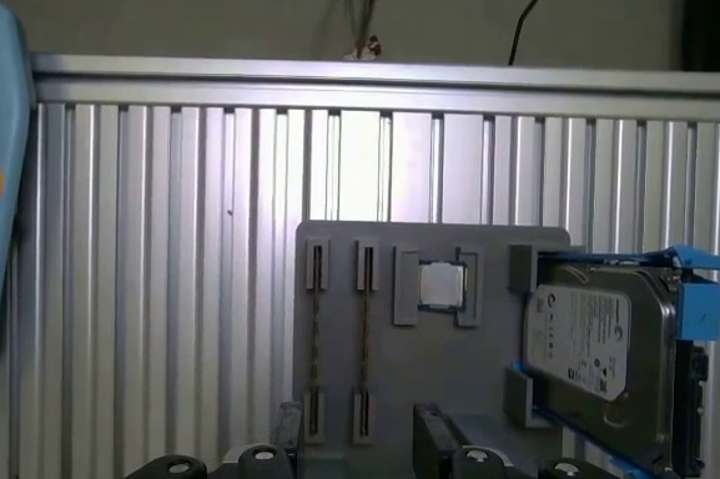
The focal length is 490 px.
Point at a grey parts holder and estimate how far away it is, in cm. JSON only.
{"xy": [411, 308], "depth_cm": 36.0}
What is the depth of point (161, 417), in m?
0.371
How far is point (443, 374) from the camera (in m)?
0.369
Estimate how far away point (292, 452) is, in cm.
11.3
